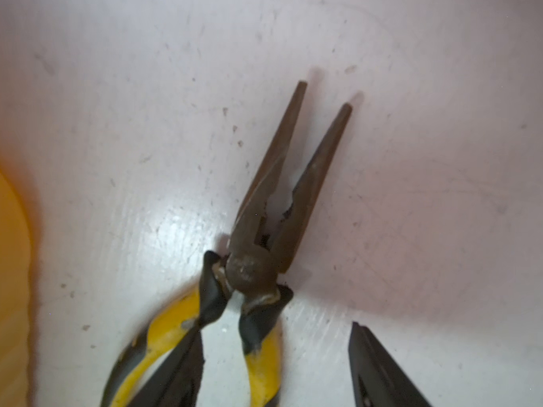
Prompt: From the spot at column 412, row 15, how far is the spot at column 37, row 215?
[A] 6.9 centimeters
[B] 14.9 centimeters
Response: B

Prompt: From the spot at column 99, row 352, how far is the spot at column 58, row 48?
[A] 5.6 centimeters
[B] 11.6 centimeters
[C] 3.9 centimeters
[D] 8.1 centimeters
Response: B

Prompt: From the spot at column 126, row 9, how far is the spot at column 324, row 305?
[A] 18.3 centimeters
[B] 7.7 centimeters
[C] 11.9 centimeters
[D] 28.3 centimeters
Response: C

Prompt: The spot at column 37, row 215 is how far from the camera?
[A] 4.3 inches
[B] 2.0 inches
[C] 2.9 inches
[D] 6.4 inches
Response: A

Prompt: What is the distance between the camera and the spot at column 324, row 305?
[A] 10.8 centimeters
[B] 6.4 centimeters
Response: A

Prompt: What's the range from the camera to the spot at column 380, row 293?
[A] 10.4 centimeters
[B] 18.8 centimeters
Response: A

